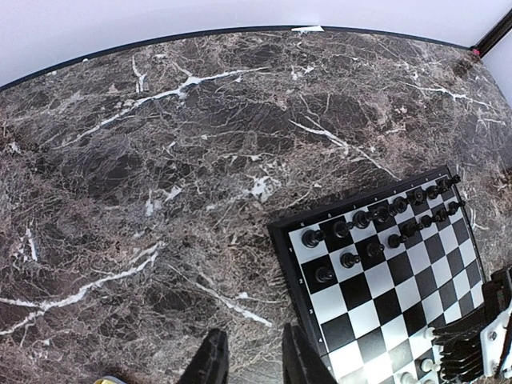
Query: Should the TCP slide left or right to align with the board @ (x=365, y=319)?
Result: right
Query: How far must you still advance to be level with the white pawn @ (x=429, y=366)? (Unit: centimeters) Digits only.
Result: 6.2
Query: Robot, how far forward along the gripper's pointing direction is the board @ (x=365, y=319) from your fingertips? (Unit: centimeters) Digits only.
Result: 10.8
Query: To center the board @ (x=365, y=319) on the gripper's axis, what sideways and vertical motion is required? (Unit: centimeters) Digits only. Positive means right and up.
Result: [11.5, -13.0]
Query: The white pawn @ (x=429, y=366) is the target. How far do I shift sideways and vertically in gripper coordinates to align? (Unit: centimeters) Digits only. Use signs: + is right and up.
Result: [20.2, -18.3]
